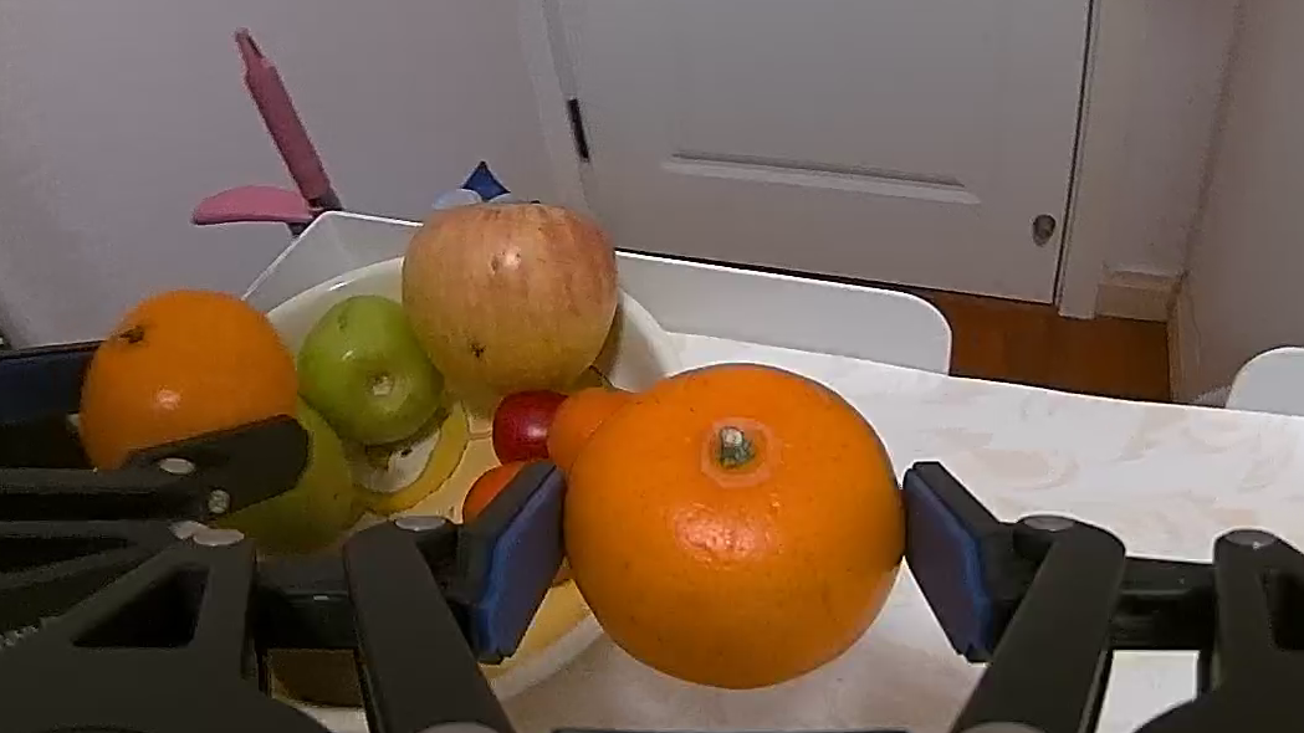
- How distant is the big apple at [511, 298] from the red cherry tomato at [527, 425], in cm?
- 4.6 cm
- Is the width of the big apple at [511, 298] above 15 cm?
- no
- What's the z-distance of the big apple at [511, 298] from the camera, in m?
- 0.278 m
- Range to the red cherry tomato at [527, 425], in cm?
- 29.5 cm
